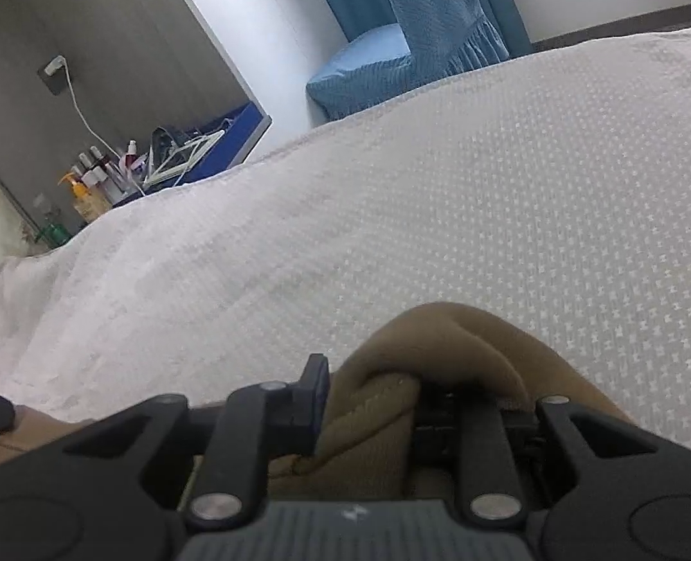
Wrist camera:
How much greater is the camera distance to the point at 224,50 than to the white bed cover at 542,178?
76.4 cm
I want to know how far the point at 600,292 is from the camera.
18.4 cm
How far does the point at 185,29 lie from the point of view of this shot?
102.6 cm
Is distance camera to the point at 636,61 smaller than 40 cm? True or false?
True
Estimate the distance between the camera and the point at 512,256.
22.6 cm
